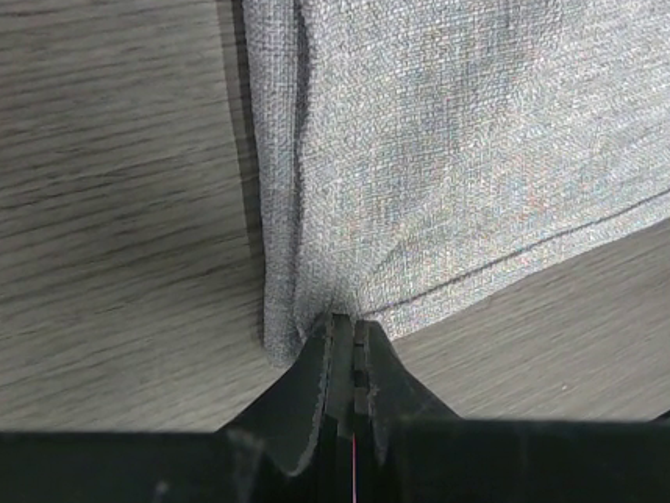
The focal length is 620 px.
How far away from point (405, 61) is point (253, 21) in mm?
33

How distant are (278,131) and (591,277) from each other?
0.427ft

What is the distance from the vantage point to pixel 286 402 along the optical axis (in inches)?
3.57

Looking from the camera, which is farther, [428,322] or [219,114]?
[428,322]

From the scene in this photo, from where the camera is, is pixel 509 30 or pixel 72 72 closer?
pixel 72 72

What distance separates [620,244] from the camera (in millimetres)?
200

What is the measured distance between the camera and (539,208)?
6.69 inches

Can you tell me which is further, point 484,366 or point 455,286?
point 484,366

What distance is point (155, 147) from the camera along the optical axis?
0.380 ft

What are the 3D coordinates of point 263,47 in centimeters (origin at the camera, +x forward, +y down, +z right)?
(11.3, -3.7, -1.3)

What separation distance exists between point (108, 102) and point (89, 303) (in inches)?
1.63

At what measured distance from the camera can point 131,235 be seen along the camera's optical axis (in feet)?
0.401

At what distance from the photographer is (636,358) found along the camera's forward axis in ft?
0.810

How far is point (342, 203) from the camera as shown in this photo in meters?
0.136

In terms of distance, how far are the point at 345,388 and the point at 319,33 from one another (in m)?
0.064

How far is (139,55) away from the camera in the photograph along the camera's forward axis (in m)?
0.107

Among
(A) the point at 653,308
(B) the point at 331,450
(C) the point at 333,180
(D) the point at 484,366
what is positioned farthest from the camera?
(A) the point at 653,308

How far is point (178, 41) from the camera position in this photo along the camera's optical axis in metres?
0.108

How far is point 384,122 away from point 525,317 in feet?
0.314

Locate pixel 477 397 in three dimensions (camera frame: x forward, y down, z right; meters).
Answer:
(0.205, 0.049, 0.048)

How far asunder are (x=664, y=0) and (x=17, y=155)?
15.4 centimetres

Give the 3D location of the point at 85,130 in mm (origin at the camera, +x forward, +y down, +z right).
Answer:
(109, -21, -43)

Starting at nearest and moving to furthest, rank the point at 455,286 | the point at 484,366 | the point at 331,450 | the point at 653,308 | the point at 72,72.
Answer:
the point at 331,450 → the point at 72,72 → the point at 455,286 → the point at 484,366 → the point at 653,308
